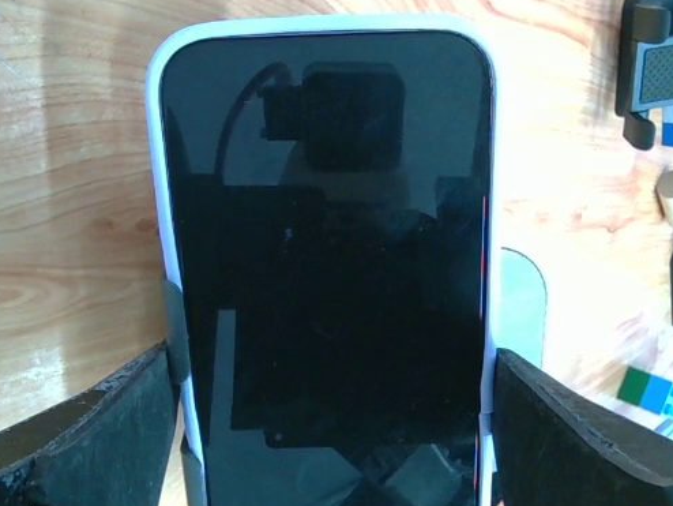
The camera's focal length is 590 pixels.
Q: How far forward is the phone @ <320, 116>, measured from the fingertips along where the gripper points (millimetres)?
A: 24 mm more.
